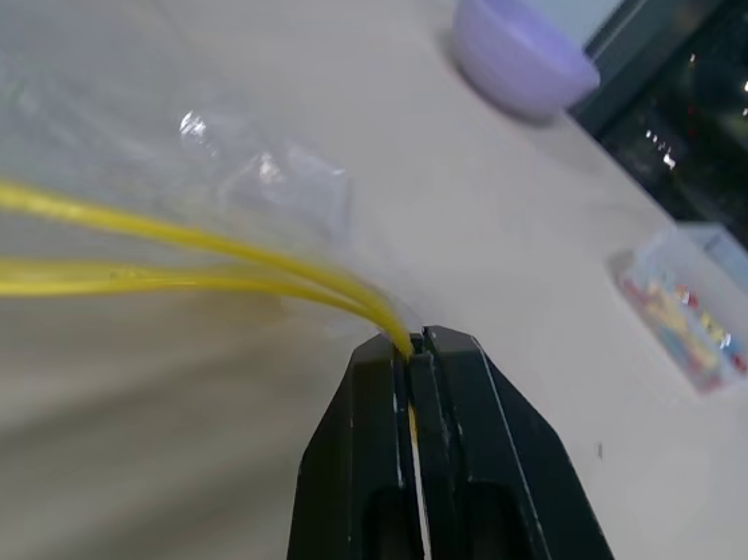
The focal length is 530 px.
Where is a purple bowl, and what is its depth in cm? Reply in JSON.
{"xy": [514, 55], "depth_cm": 37.7}
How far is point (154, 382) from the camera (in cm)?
12.9
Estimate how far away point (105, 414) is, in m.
0.12
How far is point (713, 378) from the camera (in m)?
0.31
